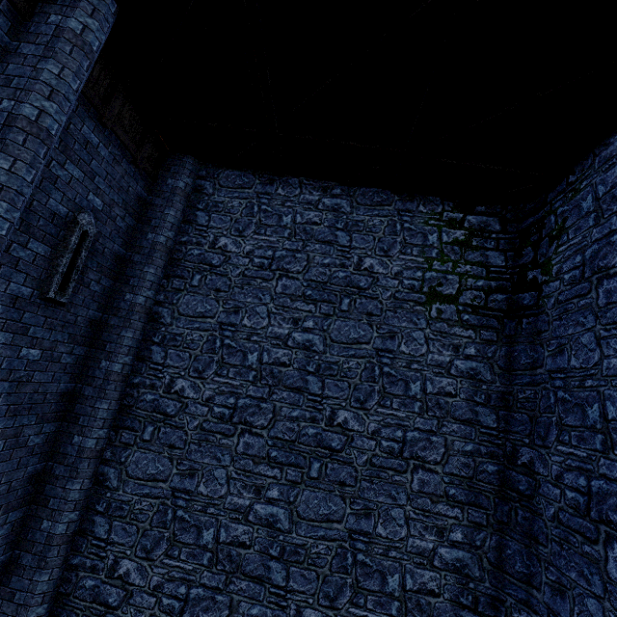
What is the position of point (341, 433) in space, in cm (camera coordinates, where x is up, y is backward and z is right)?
(-254, -628, 68)

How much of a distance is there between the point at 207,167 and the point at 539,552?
10366mm

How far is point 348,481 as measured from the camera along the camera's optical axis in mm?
6047

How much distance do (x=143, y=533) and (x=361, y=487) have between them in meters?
4.29

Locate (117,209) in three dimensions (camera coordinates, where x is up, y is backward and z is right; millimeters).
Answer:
(2107, -6578, -4080)

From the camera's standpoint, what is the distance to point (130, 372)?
264 inches

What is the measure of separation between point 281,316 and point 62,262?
13.5ft

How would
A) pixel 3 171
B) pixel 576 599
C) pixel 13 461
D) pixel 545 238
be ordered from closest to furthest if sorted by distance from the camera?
pixel 3 171, pixel 576 599, pixel 13 461, pixel 545 238

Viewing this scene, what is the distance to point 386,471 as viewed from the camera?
19.9 ft

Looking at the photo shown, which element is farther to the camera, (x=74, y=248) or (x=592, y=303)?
(x=74, y=248)

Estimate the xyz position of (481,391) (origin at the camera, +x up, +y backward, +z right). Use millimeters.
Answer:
(-1724, -6379, 3578)

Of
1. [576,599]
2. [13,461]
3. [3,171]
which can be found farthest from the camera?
[13,461]

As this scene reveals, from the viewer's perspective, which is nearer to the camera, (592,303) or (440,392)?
(592,303)

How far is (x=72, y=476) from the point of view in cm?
593

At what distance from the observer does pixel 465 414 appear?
248 inches

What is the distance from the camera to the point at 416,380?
6.49 metres

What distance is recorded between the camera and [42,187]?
16.2 feet

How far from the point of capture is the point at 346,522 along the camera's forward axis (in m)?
5.87

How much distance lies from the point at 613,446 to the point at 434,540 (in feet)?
11.3

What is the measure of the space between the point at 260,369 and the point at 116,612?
5.00 meters

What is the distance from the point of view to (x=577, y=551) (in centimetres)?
429

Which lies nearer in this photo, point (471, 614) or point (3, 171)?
point (3, 171)

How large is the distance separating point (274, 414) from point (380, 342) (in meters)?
2.72
